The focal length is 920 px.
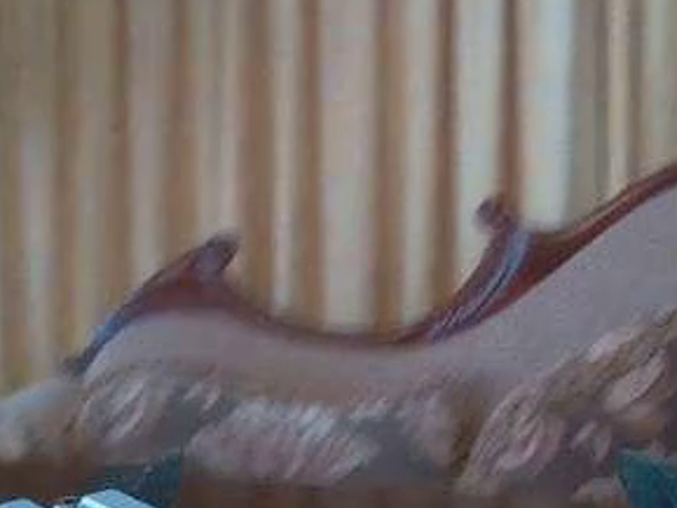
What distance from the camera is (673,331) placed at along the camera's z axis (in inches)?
57.88

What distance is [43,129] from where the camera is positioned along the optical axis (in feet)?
8.318

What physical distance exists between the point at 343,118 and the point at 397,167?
188 mm

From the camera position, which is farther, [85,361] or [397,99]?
[397,99]

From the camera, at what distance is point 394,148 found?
2.337 metres

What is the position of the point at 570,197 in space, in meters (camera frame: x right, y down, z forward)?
(0.562, -0.137, 2.212)

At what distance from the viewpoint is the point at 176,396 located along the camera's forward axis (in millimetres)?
1642

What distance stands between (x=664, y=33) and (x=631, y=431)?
1.172 meters

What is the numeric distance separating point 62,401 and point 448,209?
41.48 inches

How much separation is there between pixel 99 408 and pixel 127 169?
997mm

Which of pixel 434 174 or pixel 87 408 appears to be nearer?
pixel 87 408

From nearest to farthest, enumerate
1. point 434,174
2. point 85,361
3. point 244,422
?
point 244,422 → point 85,361 → point 434,174

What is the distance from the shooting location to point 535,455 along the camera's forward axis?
1.477m

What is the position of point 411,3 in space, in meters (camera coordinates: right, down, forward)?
(0.182, -0.629, 2.297)

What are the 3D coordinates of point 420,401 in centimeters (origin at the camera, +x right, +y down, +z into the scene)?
(14.7, 26.4, 163.9)

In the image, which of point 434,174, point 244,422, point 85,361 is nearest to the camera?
point 244,422

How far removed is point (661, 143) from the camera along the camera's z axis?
2.241 meters

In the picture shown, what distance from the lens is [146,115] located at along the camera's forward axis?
2.471 metres

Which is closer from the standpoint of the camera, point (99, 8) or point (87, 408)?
point (87, 408)

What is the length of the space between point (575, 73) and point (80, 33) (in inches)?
51.43

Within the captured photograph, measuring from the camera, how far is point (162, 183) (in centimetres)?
248.1

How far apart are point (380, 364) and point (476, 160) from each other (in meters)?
0.711

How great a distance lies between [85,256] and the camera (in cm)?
255.8
